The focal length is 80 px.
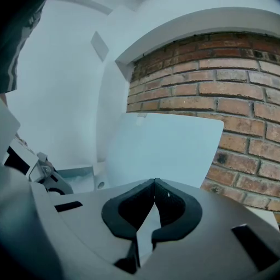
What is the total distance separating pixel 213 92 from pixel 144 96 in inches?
13.66

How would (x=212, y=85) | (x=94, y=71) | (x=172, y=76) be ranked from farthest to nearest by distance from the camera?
(x=94, y=71), (x=172, y=76), (x=212, y=85)

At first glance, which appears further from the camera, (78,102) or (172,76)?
(78,102)

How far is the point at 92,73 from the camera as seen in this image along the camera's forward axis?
16.06 inches

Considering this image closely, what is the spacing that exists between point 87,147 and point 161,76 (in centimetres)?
59.4

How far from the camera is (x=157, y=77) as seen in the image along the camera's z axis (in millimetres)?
363

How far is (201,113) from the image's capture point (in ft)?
0.76

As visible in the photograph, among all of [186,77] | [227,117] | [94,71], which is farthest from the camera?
[94,71]

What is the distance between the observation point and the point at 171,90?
31.3 cm

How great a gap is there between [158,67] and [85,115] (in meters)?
0.50

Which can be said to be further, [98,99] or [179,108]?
[98,99]

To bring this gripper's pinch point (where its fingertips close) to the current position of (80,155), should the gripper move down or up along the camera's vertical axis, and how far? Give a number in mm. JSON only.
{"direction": "down", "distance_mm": 46}

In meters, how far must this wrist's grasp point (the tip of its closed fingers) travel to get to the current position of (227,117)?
0.29

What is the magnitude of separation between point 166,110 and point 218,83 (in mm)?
230

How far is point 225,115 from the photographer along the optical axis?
0.557ft

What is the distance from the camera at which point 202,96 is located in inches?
8.57

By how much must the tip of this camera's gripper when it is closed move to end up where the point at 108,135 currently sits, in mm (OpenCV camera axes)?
(-223, -79, 458)

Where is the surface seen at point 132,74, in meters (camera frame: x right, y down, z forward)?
(-0.069, -0.490, 0.530)

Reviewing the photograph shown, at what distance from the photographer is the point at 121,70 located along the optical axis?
1.621 ft

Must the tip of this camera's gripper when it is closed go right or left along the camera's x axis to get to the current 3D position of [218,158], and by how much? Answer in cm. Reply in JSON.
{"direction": "right", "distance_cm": 23.9}

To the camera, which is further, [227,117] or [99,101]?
[99,101]

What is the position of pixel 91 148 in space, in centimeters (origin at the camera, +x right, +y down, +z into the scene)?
(-31.9, 5.6, 51.5)

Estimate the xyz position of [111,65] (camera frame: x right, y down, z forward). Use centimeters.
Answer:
(-21.0, -50.3, 44.7)

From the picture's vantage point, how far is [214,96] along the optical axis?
7.38 inches

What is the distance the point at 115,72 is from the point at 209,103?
1.970 ft

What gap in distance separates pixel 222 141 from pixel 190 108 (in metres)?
0.16

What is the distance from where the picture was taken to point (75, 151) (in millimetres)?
473
